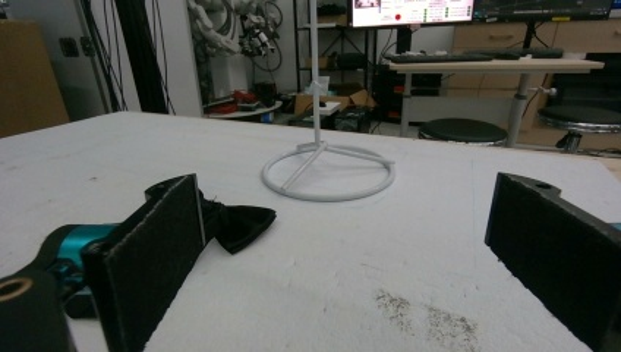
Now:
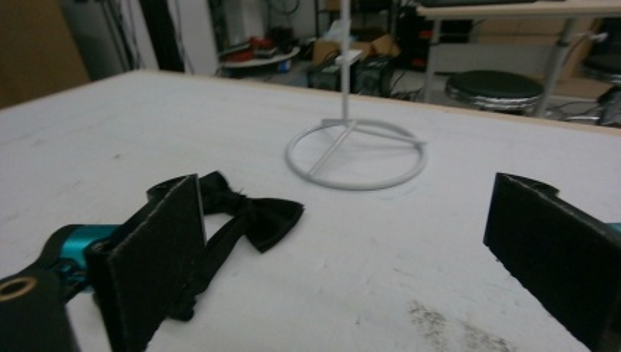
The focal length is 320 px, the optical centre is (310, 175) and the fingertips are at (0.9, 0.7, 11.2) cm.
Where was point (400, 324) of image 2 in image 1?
[366, 309]
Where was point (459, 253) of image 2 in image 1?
[423, 249]
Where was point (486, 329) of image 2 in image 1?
[449, 310]
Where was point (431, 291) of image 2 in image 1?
[396, 281]
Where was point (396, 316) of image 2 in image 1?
[362, 302]
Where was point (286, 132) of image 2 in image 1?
[263, 157]
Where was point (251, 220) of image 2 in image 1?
[223, 223]
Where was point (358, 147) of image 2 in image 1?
[330, 167]
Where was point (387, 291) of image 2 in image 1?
[354, 282]
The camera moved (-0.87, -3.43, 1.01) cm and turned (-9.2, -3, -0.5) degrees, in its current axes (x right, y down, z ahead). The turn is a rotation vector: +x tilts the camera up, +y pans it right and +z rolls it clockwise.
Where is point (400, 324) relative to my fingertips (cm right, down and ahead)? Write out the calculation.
In image 1: (366, 309)
Lens distortion: small
Corrected for the turn = (366, 309) rotated by (9.2, 3, 0.5) degrees = (379, 253)
Parallax in y = 253 − 324 = -71 px
Pixels from centre = 253 − 175 = 78 px
Depth = (focal length × move down − pixels from centre × move ahead) ÷ parallax = (320 × (-3.43) − 78 × 1.01) ÷ (-71) = (-1097.6 − 78.78) ÷ (-71) = -1176.38 ÷ (-71) = 16.6 cm
Right of the camera = (x − centre x) × depth ÷ focal length = (400 − 310) × 16.6 ÷ 320 = 4.7 cm
Down from the camera = (y − centre y) × depth ÷ focal length = (324 − 175) × 16.6 ÷ 320 = 7.7 cm
Offset = (right, down, depth) − fingertips = (4.7, 7.7, 16.6) − (0.9, 0.7, 11.2) = (3.8, 7.0, 5.4) cm
If I closed now, would that point be between the fingertips? no
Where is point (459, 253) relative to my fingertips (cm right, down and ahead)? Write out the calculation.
In image 1: (423, 249)
Lens distortion: small
Corrected for the turn = (423, 249) rotated by (9.2, 3, 0.5) degrees = (439, 198)
Parallax in y = 198 − 253 = -55 px
Pixels from centre = 198 − 175 = 23 px
Depth = (focal length × move down − pixels from centre × move ahead) ÷ parallax = (320 × (-3.43) − 23 × 1.01) ÷ (-55) = (-1097.6 − 23.23) ÷ (-55) = -1120.83 ÷ (-55) = 20.4 cm
Right of the camera = (x − centre x) × depth ÷ focal length = (459 − 310) × 20.4 ÷ 320 = 9.5 cm
Down from the camera = (y − centre y) × depth ÷ focal length = (253 − 175) × 20.4 ÷ 320 = 5.0 cm
Offset = (right, down, depth) − fingertips = (9.5, 5.0, 20.4) − (0.9, 0.7, 11.2) = (8.6, 4.3, 9.2) cm
If I closed now, would that point be between the fingertips? no
